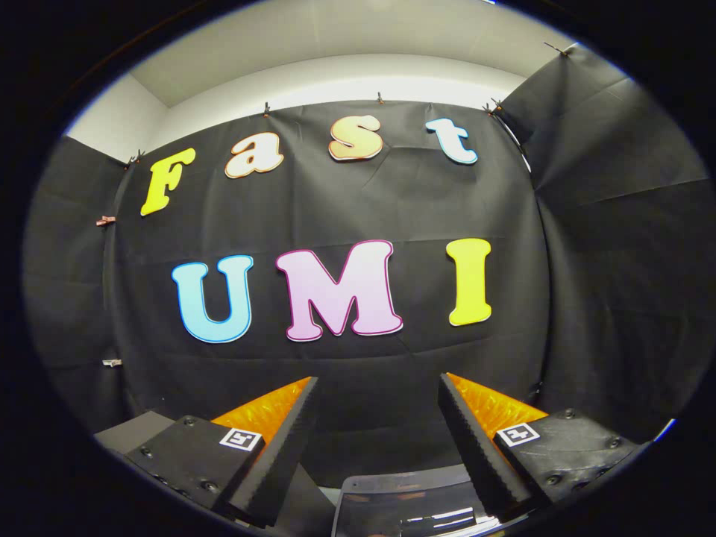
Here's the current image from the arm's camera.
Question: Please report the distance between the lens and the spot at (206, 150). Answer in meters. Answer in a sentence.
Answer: Measured from the camera, the spot at (206, 150) is 0.72 meters away.

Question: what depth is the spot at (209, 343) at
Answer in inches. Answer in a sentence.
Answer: The spot at (209, 343) appears at a camera distance of 26 inches.

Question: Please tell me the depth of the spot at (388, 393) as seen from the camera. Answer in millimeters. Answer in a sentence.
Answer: The spot at (388, 393) has a depth from the camera of 652 millimeters.

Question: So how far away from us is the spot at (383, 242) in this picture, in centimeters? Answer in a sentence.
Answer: Seen from the camera, the spot at (383, 242) lies at a depth of 70 centimeters.

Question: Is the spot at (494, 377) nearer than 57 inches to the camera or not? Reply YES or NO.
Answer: YES.

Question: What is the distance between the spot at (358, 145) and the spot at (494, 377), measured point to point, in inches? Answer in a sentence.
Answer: The spot at (494, 377) lies at a distance from the spot at (358, 145) of about 41 inches.

